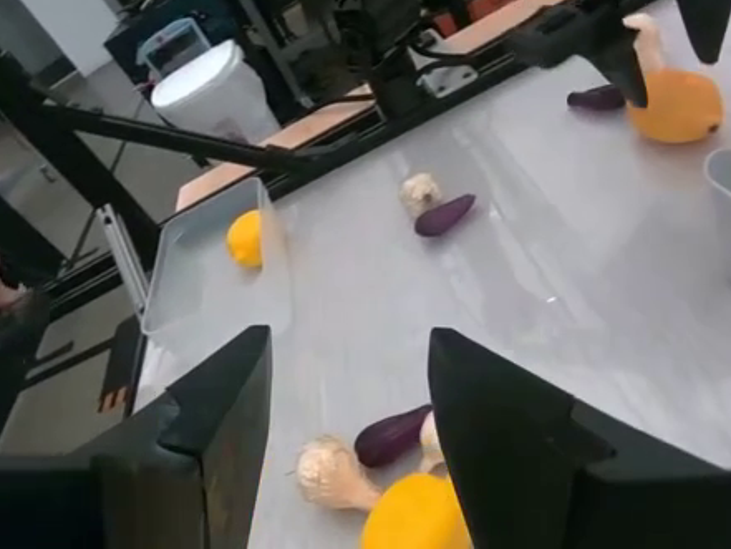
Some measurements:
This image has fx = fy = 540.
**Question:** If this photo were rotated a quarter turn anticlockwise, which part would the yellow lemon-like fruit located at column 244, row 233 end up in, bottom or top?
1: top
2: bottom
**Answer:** 2

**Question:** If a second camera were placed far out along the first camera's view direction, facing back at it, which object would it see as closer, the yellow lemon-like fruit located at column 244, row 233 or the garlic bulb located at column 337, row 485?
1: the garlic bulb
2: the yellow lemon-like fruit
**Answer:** 2

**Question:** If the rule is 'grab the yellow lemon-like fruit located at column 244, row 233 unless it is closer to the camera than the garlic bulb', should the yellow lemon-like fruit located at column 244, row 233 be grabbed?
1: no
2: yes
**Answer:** 2

